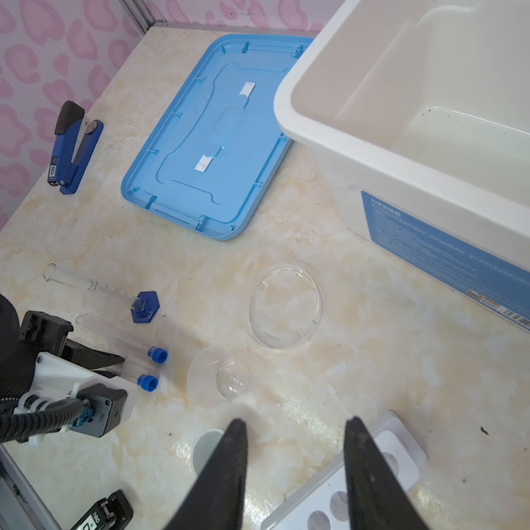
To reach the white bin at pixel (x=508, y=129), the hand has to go right.
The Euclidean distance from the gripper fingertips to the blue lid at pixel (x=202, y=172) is 417 mm.
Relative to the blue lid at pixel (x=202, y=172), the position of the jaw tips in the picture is lower.
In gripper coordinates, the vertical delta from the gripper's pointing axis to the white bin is 66 mm up.
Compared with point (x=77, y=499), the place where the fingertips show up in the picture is higher.
